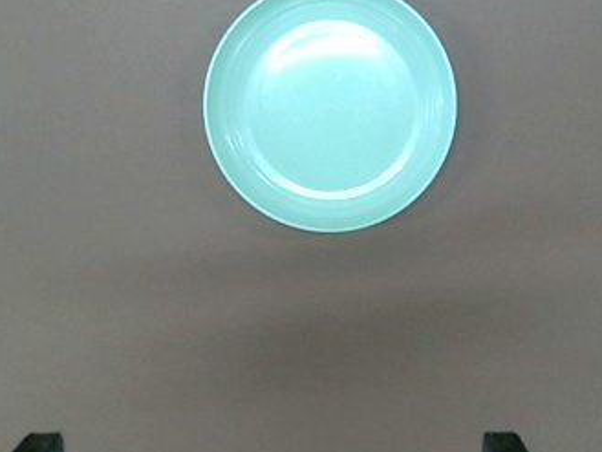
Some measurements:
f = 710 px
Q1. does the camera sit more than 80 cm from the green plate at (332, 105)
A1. No

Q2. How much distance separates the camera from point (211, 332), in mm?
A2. Point (211, 332) has a depth from the camera of 615 mm.

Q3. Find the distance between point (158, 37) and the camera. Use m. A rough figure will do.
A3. From the viewpoint of this photo, point (158, 37) is 0.57 m away.

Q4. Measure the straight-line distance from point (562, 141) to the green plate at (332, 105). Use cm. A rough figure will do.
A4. The direct distance between point (562, 141) and the green plate at (332, 105) works out to 19 cm.

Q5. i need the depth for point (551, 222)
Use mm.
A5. From the viewpoint of this photo, point (551, 222) is 579 mm away.

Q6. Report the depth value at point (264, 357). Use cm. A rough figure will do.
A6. The camera is separated from point (264, 357) by 62 cm.

